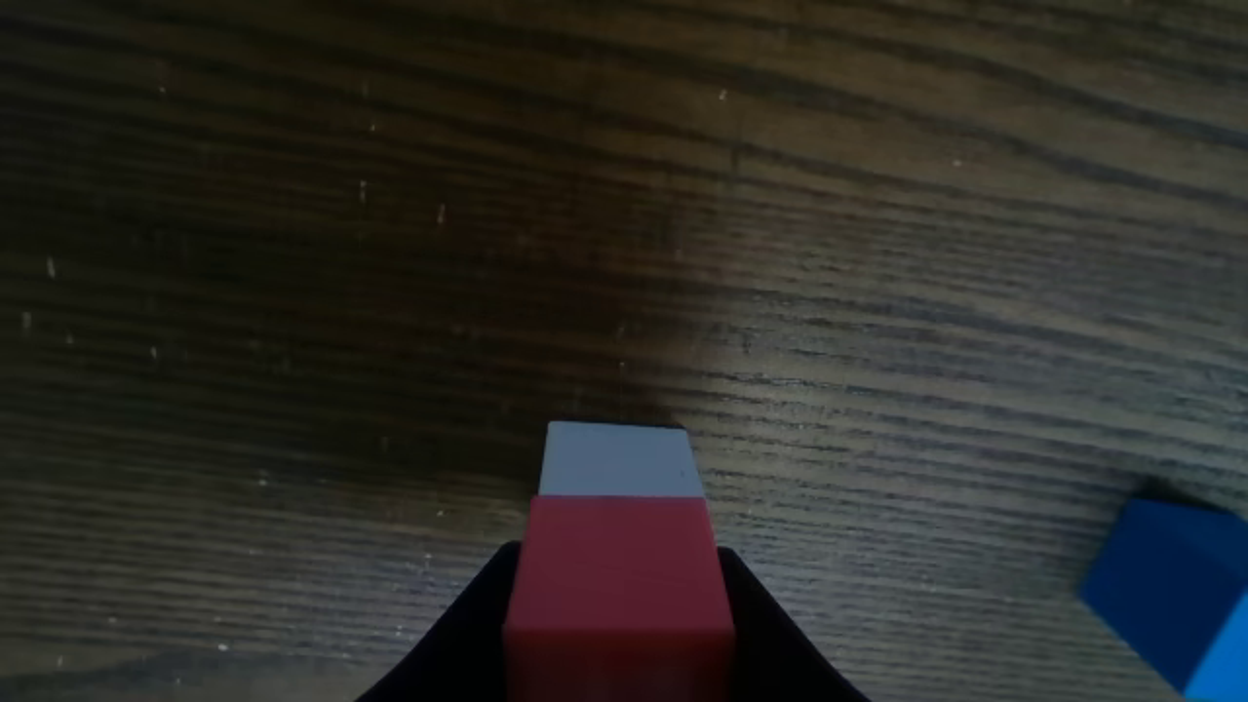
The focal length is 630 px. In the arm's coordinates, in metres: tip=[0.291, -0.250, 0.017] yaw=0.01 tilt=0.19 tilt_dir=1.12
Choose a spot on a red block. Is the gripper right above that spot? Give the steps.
Red block: pixel (623, 566)
Spot straight below the gripper: (604, 494)
Error right in the picture ≈ -0.001 m
Error up in the picture ≈ 0.014 m (measured parallel to the ground, though from here the point appears below the landing spot)
Picture right, in the arm's axes = (cos(yaw), sin(yaw)) = (cos(0.01), sin(0.01)) = (1.000, 0.010)
Picture up, in the arm's axes = (-sin(yaw), cos(yaw)) = (-0.010, 1.000)
Move = error right * picture right + error up * picture up = -0.001 * (1.000, 0.010) + 0.014 * (-0.010, 1.000) = (-0.001, 0.014) m
New position = tip + move = (0.291, -0.250) + (-0.001, 0.014) = (0.290, -0.236) m
Length of the move = sqrt((-0.001)^2 + 0.014^2) = 0.014 m
Lined up (within 0.02 m)? 0.014 < 0.02, so yes
